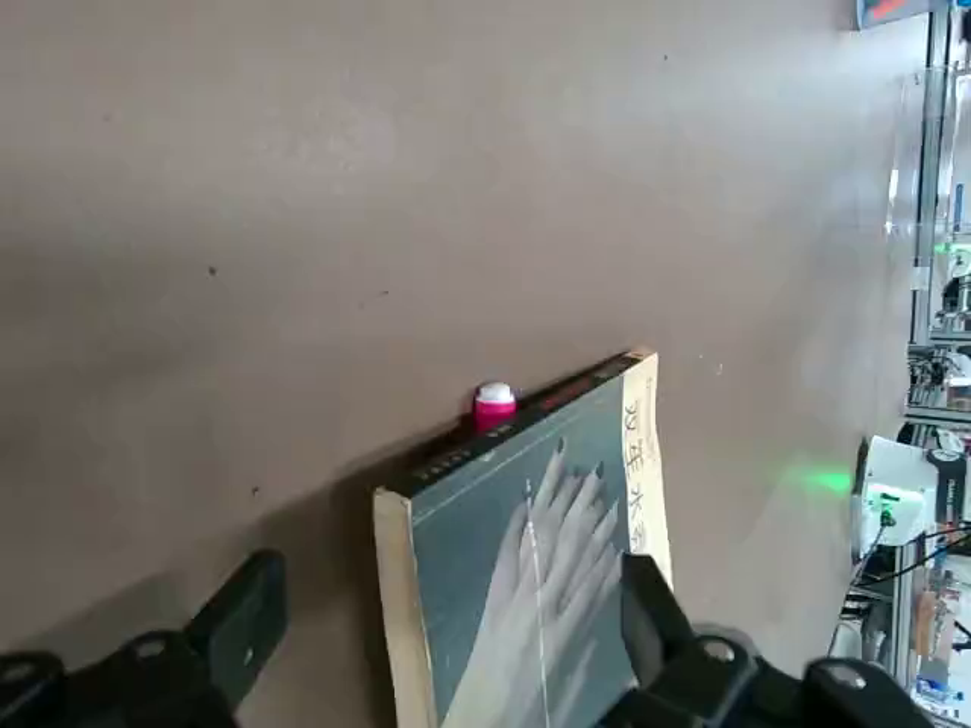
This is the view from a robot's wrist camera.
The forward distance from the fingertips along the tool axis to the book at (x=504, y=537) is 44 mm.
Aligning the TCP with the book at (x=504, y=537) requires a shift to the right.
